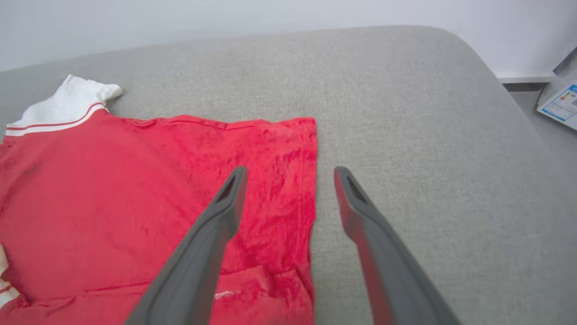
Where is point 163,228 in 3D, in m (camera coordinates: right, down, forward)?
(-0.120, 0.063, 0.209)

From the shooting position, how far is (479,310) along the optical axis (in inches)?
6.78

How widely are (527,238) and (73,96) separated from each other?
60.3 cm

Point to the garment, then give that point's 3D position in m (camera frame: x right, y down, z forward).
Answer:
[135, 180], at (-0.170, 0.020, 0.241)

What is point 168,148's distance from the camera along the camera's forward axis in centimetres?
25.5

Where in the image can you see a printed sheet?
[561,105]

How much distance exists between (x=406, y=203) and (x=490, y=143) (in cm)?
13.4

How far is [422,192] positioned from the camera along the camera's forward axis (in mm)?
218

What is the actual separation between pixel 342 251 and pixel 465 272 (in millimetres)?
106

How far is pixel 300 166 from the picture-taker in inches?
9.13

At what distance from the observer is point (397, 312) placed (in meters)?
0.055

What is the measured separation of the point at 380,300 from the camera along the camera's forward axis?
6.2 cm

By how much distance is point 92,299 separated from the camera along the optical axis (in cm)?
19.2

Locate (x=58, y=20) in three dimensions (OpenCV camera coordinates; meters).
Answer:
(-0.592, -0.367, 0.522)

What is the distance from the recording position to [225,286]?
6.97 inches

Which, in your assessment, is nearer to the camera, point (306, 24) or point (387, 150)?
point (387, 150)

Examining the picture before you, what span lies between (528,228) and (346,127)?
19.9 cm

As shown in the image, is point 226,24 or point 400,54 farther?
point 226,24

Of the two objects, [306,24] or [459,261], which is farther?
[306,24]
